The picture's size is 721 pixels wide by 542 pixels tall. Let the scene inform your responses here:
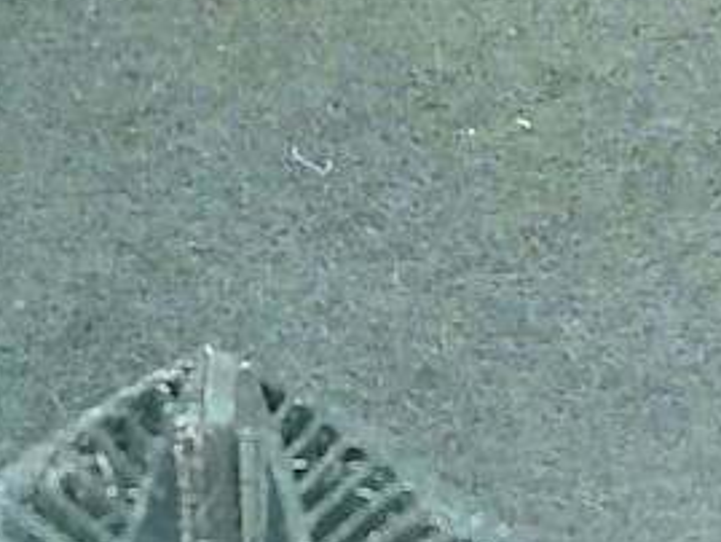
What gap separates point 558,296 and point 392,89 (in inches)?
1.24

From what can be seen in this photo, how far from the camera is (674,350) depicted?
0.482 feet

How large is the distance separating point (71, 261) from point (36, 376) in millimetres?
14

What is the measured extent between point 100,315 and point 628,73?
7.0 cm

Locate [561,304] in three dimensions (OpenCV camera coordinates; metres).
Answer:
(0.024, 0.004, 0.147)

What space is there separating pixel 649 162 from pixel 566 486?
0.04m

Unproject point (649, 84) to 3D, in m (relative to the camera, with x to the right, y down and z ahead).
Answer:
(0.034, -0.022, 0.147)

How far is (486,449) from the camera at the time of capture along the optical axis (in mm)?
146

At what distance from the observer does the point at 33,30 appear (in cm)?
14.6

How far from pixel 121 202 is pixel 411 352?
3.9 centimetres

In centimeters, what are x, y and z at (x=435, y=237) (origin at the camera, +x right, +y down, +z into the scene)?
(0.9, -0.4, 14.6)

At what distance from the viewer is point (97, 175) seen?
0.14 meters

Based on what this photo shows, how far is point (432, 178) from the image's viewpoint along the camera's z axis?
146 mm

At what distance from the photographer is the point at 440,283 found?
5.76 inches

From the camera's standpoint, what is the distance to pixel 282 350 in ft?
0.48

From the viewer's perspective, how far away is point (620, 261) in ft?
0.48

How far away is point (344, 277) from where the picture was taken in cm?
14.6

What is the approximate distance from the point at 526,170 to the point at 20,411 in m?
0.07
